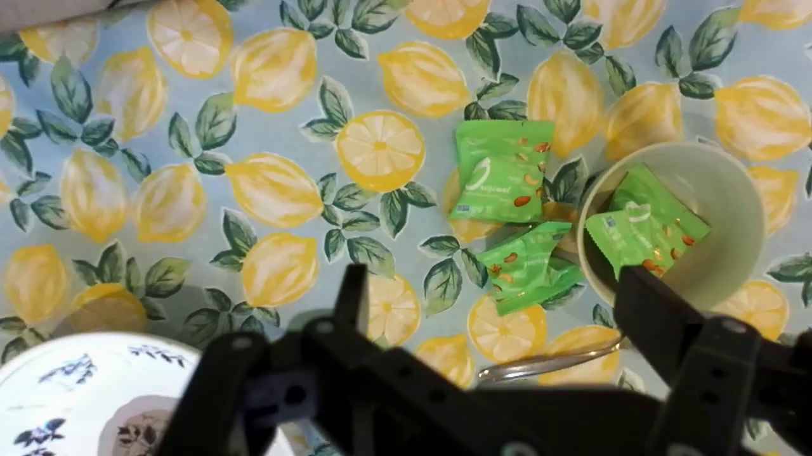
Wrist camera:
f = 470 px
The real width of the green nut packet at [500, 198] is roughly 6.9 cm.
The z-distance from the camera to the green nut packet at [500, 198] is 41.6 cm.
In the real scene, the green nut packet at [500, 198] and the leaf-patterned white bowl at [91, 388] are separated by 44.6 cm, point to point.
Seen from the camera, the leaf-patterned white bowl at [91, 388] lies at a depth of 46.9 cm.
